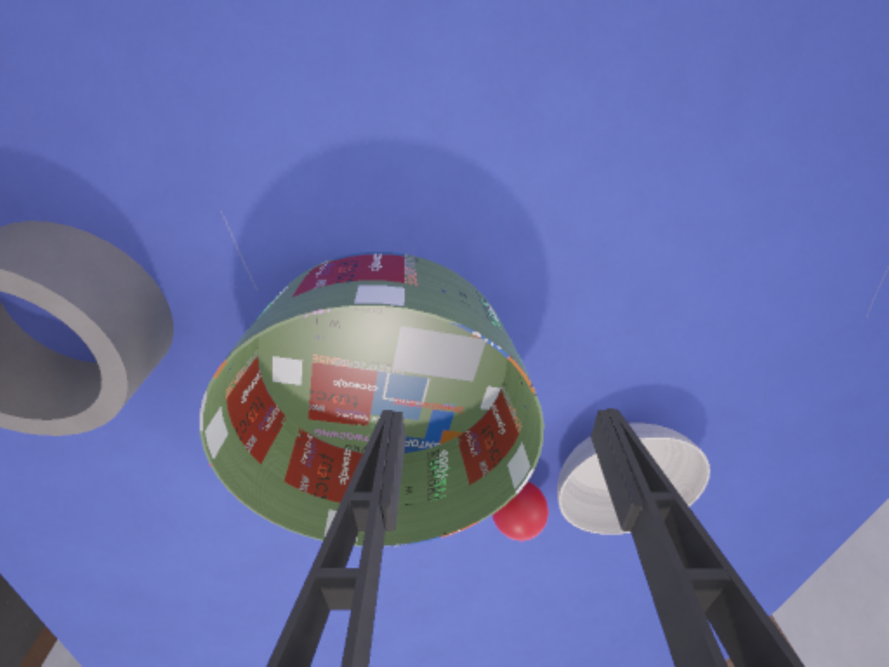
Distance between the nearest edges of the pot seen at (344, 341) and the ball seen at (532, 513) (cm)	5.3
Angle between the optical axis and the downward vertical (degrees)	33
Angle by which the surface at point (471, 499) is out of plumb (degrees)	4
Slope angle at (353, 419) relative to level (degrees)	0
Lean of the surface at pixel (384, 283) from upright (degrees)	4
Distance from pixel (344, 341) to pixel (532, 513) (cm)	18.0
